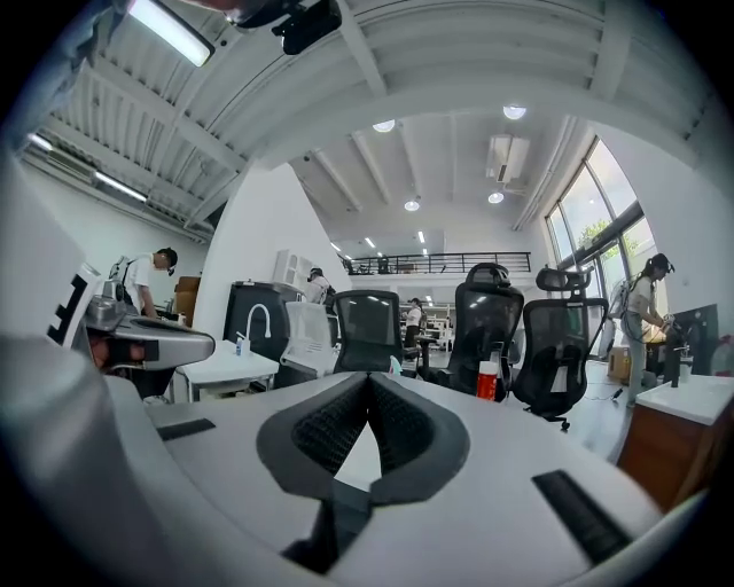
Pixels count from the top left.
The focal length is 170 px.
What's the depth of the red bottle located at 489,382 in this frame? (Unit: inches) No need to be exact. 17
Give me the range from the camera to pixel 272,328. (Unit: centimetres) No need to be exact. 134
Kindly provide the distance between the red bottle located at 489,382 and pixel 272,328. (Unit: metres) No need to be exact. 1.49
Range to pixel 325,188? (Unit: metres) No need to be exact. 5.90
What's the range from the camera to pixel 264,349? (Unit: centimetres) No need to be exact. 128
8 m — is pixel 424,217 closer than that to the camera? Yes.
